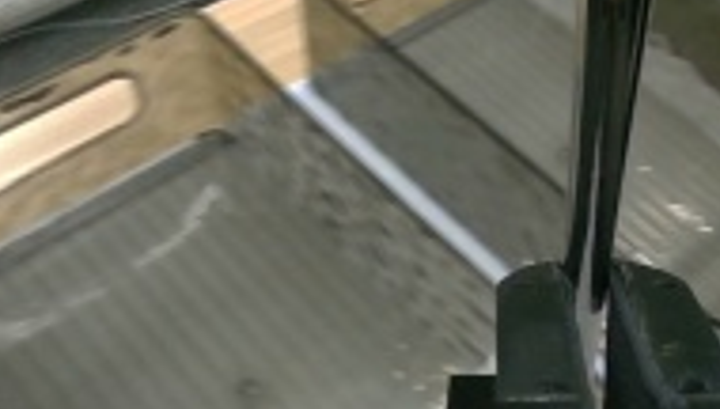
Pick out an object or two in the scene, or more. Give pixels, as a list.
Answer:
- stick [608, 47]

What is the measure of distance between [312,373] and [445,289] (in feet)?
0.235

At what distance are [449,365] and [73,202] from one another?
0.188m

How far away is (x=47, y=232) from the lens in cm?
40.1

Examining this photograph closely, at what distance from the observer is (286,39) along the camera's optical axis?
1.587 ft

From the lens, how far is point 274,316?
1.224ft

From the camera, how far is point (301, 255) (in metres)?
0.392

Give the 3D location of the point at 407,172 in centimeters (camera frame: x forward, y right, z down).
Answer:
(41.6, 2.5, -1.6)

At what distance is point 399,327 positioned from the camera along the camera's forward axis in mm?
368

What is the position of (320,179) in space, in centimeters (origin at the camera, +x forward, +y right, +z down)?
(37.0, -1.6, -1.0)

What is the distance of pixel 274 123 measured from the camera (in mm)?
376

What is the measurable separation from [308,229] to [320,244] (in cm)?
1.0

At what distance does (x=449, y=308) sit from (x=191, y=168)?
0.514 ft

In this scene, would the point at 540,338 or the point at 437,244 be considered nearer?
the point at 540,338

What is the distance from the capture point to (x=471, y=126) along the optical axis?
34.8 centimetres

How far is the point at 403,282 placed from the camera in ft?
1.163

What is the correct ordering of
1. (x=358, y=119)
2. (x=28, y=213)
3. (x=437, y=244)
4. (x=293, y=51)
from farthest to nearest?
1. (x=293, y=51)
2. (x=358, y=119)
3. (x=28, y=213)
4. (x=437, y=244)

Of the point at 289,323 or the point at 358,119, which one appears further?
the point at 358,119
